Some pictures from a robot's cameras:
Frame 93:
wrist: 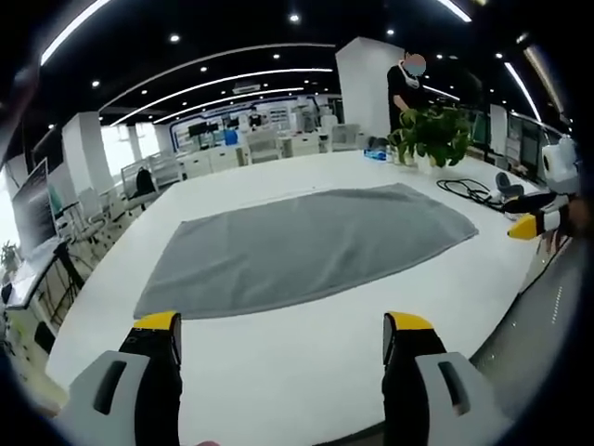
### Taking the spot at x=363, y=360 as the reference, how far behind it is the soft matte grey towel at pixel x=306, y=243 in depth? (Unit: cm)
19.8

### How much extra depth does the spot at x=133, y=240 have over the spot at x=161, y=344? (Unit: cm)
39.9

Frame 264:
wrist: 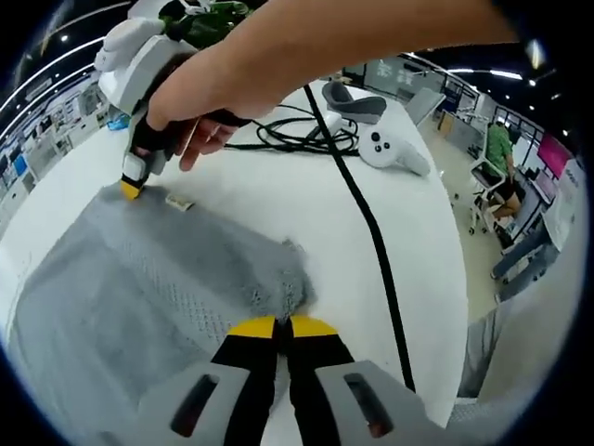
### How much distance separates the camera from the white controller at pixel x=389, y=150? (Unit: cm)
25.6

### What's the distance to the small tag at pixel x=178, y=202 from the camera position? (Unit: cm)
18.9

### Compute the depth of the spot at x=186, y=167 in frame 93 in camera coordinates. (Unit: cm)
248.9

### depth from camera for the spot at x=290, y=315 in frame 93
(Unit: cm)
23.2

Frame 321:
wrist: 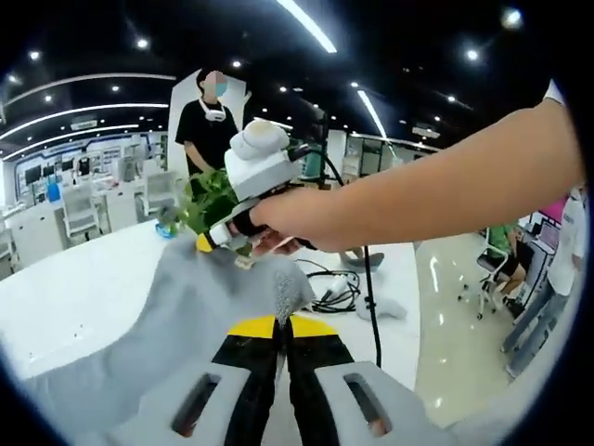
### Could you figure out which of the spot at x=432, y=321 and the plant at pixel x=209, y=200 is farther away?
spot at x=432, y=321

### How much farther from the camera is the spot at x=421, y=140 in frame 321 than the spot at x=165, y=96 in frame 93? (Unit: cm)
85.1

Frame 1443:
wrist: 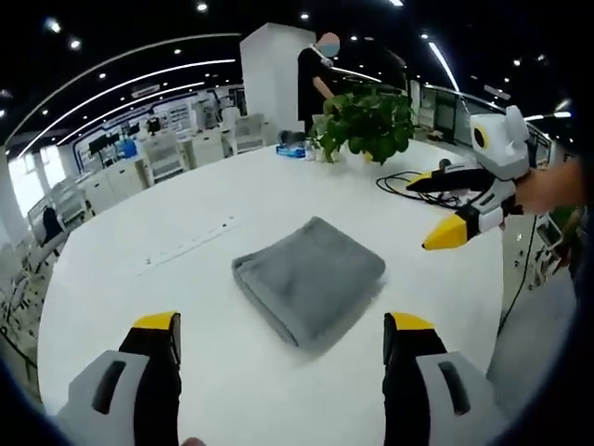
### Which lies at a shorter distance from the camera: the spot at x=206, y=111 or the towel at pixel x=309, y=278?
towel at pixel x=309, y=278

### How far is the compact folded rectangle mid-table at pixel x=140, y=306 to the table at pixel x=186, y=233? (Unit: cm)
22.1

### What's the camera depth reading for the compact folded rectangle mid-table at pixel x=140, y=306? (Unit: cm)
25.2

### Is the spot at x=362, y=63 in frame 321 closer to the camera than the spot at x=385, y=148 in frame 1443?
no

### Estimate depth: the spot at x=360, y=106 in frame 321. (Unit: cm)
396.0

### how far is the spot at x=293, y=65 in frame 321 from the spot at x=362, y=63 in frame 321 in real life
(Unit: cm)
122.7

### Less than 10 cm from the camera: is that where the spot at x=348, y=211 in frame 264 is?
no

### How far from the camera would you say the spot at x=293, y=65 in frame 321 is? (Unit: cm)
264.1

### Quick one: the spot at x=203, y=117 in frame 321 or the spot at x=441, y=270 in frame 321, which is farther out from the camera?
spot at x=441, y=270 in frame 321

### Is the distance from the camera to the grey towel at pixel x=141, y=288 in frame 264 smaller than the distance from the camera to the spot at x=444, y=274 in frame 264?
yes

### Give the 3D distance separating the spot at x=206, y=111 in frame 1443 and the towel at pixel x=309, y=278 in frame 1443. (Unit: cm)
352.1

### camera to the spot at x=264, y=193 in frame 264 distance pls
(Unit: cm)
21.4

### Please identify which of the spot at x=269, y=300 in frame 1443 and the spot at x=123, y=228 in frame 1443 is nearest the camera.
spot at x=269, y=300 in frame 1443

